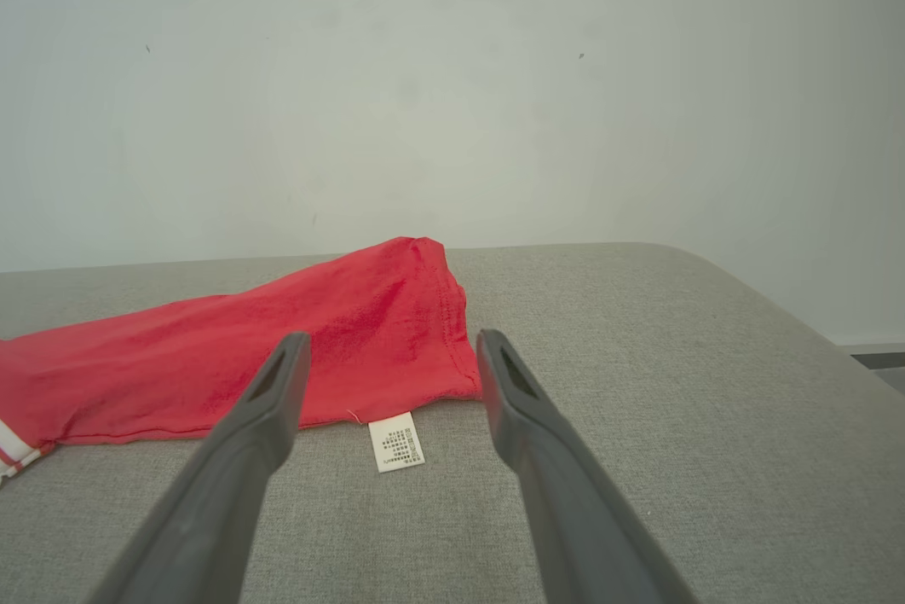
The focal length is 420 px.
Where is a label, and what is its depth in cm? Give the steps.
Location: (395, 441)
Opposite edges: (374, 449), (418, 437)
Span in pixels = sqrt((418 - 374)^2 + (449 - 437)^2) = 46 px
Actual span ≈ 2.6 cm
Depth = focal length * actual span / span in pixels = 420 * 2.6 / 46 = 23.7 cm
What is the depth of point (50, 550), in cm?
19.9
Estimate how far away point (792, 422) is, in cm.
24.0
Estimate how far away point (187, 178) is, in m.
0.629
